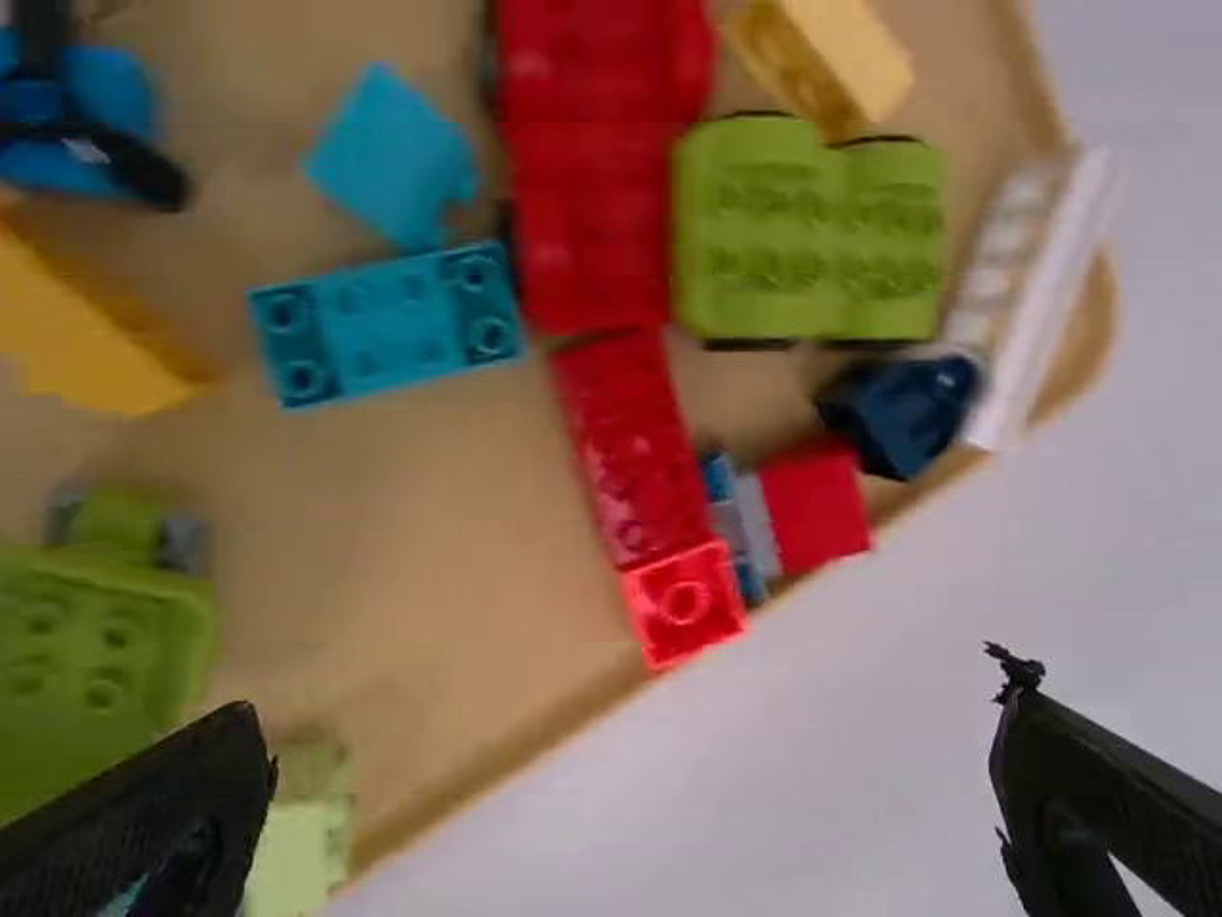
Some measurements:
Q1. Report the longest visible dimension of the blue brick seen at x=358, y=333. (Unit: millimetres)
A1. 65

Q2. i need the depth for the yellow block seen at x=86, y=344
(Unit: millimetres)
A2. 164

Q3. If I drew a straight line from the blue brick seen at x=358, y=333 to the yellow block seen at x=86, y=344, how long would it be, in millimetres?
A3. 58

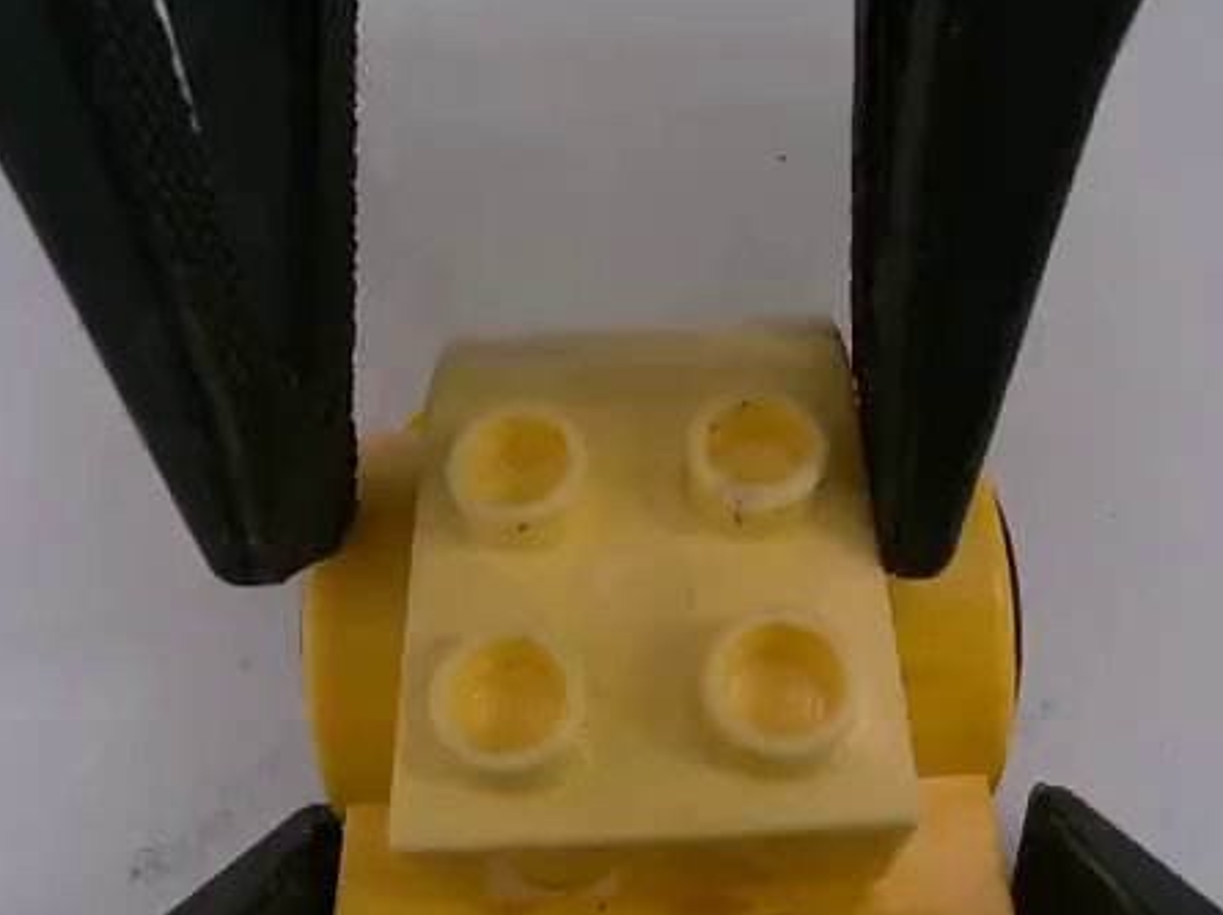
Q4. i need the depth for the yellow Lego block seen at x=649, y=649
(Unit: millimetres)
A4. 72

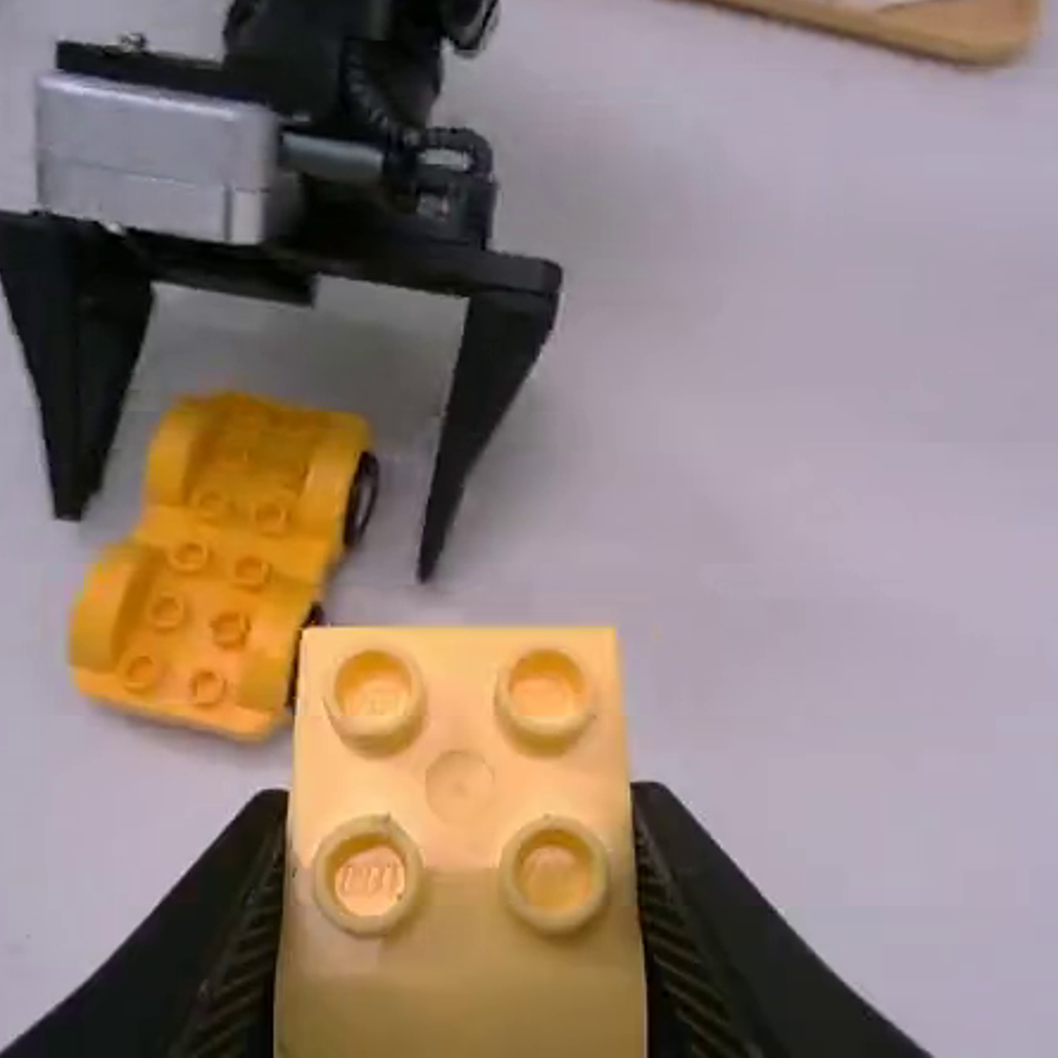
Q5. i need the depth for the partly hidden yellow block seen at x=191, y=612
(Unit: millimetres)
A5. 234

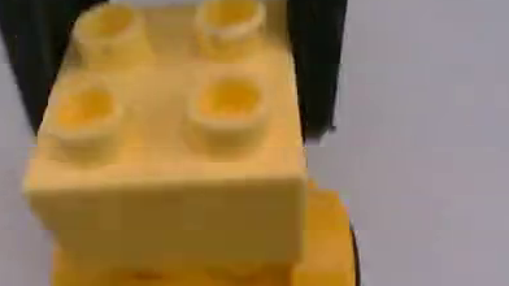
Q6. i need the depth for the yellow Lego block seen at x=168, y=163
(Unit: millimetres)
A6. 55

